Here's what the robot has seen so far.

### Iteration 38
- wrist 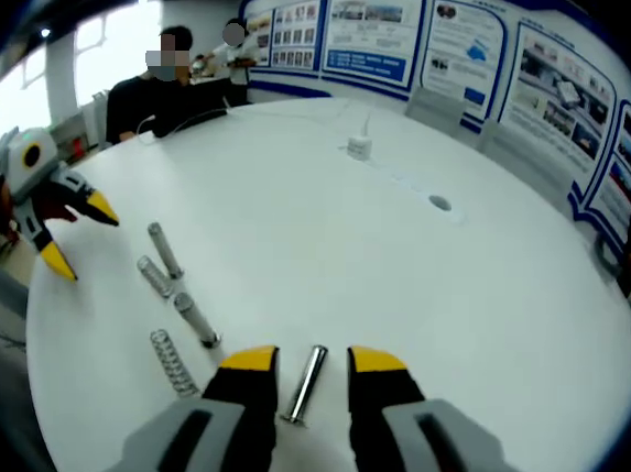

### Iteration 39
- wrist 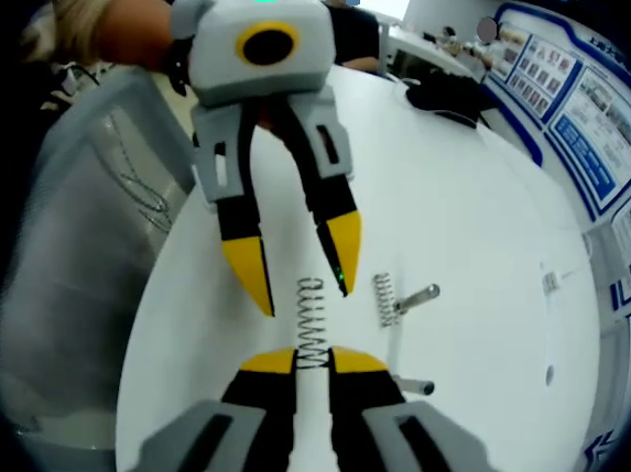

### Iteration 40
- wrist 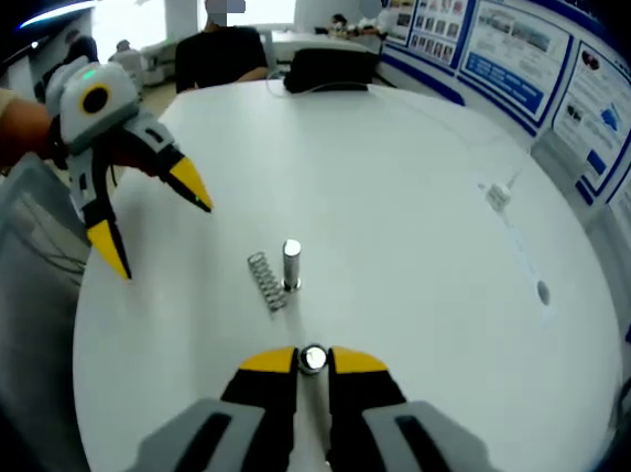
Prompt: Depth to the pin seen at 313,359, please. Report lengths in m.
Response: Approximately 0.116m.

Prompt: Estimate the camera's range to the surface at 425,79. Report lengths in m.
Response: Roughly 2.321m.

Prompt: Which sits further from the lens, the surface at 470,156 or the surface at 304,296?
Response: The surface at 470,156 sits farther back.

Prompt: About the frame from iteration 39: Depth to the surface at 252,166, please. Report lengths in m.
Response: Estimated at 0.270m.

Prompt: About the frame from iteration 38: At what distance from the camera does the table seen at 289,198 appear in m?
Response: I'd estimate 0.285m.

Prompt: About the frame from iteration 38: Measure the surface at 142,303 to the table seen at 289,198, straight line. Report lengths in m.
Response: Approximately 0.205m.

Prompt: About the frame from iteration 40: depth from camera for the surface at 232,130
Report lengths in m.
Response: It's 0.342m away.

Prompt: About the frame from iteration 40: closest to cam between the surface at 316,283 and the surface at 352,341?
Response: The surface at 352,341 is the nearer one.

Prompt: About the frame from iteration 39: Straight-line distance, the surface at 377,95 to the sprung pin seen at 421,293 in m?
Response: Looks like 0.458m.

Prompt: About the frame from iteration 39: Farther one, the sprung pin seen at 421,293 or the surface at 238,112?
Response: The sprung pin seen at 421,293 is the more distant one.

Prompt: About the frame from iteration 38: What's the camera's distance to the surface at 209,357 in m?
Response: Roughly 0.137m.

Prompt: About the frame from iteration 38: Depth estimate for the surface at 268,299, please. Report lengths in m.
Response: I'd estimate 0.179m.

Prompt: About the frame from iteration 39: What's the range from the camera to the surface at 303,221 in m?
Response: Somewhere near 0.242m.

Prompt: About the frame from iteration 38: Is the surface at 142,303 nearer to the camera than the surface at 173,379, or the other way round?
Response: the surface at 173,379

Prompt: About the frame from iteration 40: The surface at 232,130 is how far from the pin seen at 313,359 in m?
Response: Just about 0.361m.

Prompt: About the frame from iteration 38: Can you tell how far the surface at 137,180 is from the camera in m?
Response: Estimated at 0.298m.

